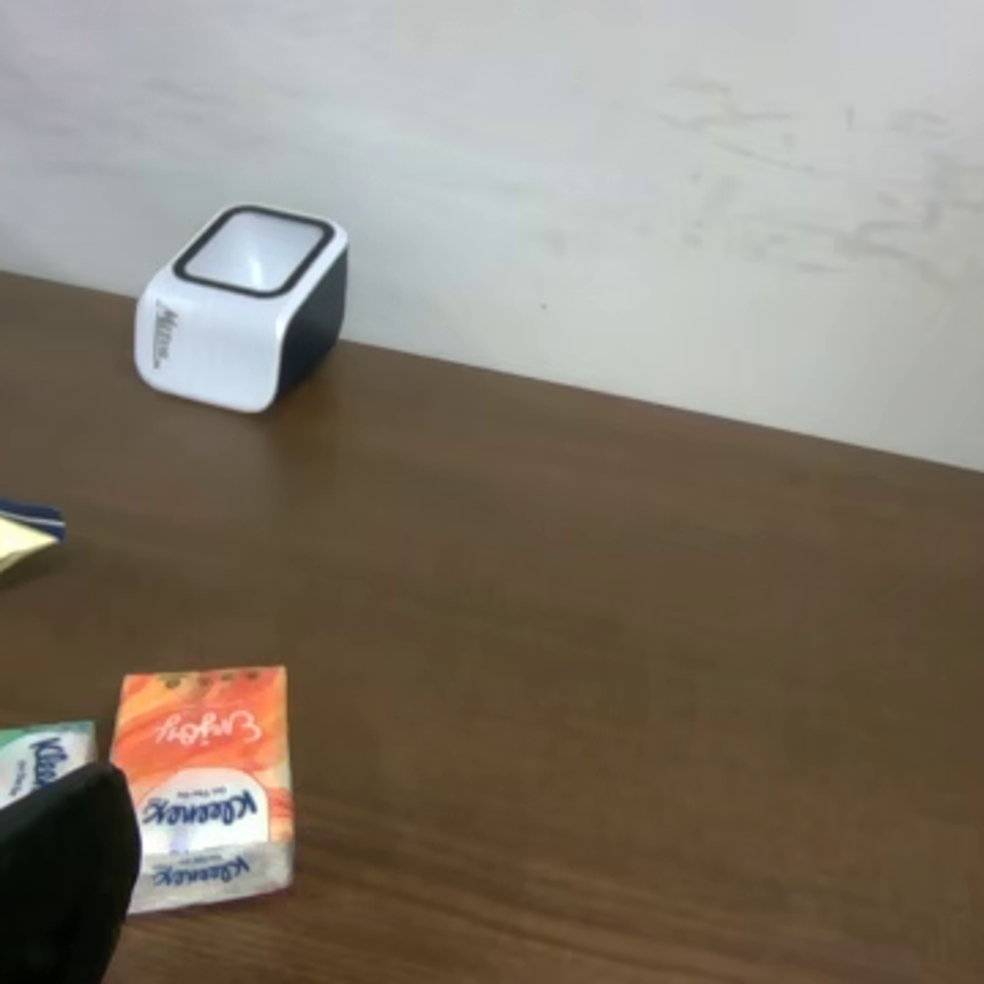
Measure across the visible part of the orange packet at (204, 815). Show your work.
Real span ≈ 7.2 cm
Opposite edges: (196, 673), (210, 900)
Span in the image = √((210 - 196)² + (900 - 673)²) = 227 px
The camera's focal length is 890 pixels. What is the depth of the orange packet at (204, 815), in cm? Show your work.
Distance from the camera = focal length × real span / span in the image = 890 × 7.2 / 227 = 28.2 cm
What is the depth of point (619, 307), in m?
0.598
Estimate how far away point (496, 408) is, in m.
0.577
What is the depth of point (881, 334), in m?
0.581
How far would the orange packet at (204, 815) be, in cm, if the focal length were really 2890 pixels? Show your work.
Distance from the camera = focal length × real span / span in the image = 2890 × 7.2 / 227 = 91.7 cm
